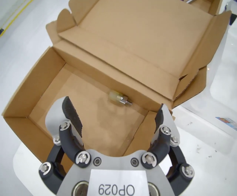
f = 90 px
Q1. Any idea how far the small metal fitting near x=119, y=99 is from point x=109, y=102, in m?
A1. They're about 0.036 m apart.

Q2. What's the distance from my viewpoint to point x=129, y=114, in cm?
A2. Its depth is about 22.8 cm.

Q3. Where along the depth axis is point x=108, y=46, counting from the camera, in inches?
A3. The depth is 8.4 in.

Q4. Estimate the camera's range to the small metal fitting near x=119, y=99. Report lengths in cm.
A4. About 21.5 cm.

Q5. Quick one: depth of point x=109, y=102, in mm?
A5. Roughly 238 mm.

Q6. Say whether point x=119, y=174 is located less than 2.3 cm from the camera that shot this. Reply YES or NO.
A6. NO

